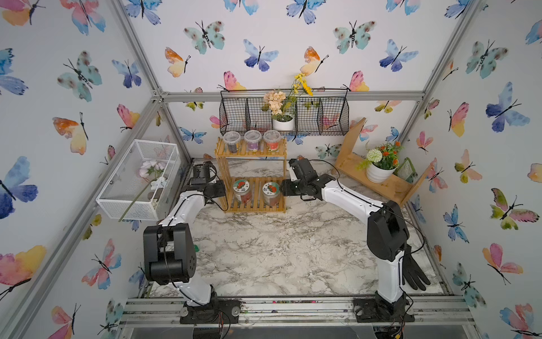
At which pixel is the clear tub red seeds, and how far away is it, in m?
(270, 137), 0.847 m
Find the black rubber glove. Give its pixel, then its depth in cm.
(417, 277), 82.2 cm
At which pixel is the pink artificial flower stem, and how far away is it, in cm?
(150, 170), 75.5 cm
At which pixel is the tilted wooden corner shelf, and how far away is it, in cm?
(397, 190), 100.5 cm
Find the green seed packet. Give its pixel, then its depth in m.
(407, 171), 1.119 m
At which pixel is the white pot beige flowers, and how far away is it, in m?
(282, 107), 0.879 m
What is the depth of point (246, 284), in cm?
81.6
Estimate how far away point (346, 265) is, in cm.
86.1
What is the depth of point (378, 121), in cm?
106.6
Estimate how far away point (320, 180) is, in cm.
69.1
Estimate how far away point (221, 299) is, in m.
0.780
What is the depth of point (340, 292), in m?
0.800
